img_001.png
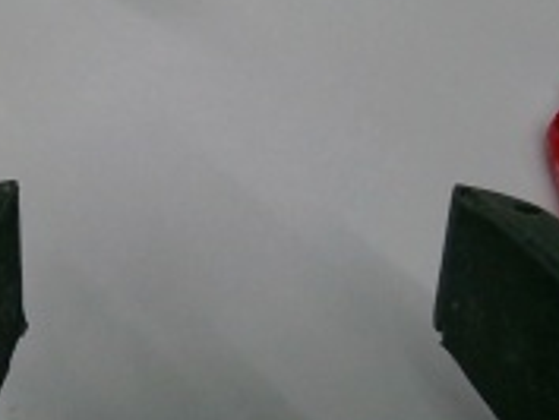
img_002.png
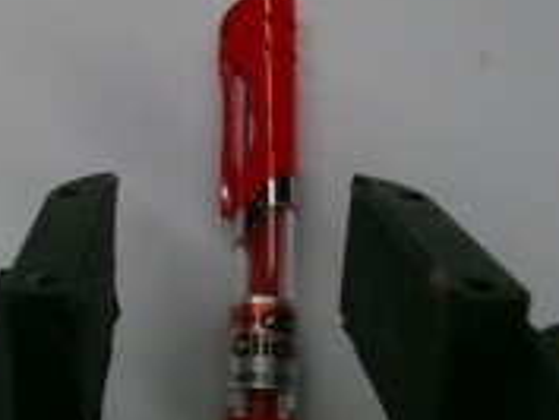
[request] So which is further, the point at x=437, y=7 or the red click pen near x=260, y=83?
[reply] point at x=437, y=7
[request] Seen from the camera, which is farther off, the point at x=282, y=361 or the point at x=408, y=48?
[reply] point at x=408, y=48
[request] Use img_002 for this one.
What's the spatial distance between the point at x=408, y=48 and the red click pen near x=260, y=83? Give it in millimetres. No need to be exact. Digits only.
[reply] 38
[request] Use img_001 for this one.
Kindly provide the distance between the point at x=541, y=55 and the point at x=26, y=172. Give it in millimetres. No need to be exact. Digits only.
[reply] 138
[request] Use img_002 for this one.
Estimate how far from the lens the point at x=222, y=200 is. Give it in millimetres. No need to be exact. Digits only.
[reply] 133
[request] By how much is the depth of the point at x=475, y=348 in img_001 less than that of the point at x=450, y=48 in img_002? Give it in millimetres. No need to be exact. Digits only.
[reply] 60
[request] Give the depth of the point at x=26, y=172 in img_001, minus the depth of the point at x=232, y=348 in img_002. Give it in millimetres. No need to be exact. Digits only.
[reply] 26
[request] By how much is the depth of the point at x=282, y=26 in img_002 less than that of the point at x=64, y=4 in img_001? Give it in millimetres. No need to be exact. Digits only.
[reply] 39
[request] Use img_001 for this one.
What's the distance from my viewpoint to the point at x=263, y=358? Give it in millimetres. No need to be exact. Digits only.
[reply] 133
